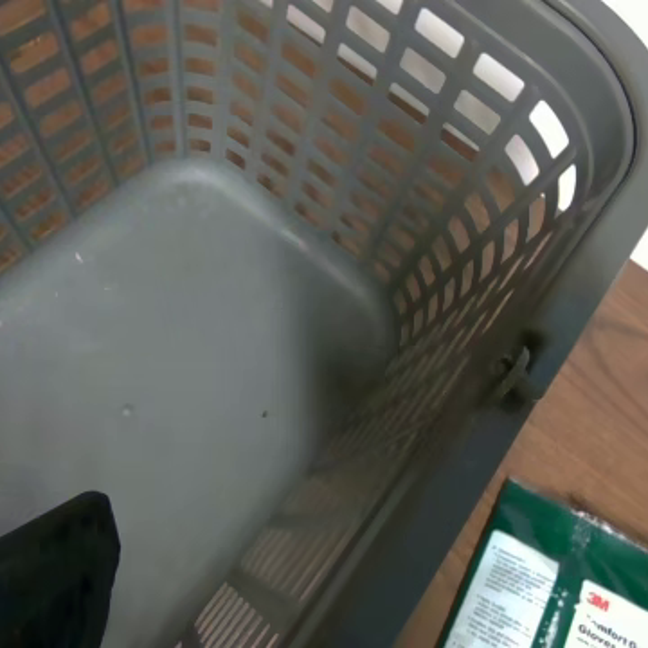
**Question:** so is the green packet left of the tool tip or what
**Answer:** Nope

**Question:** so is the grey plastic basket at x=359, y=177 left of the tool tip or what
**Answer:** Yep

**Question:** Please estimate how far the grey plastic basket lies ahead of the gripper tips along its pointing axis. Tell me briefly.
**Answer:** 31.2 centimeters.

